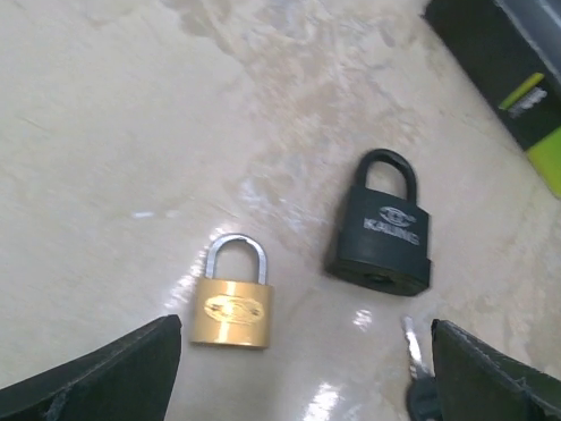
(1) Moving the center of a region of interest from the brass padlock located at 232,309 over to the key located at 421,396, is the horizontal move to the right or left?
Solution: right
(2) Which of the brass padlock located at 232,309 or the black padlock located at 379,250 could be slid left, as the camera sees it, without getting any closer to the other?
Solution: the brass padlock
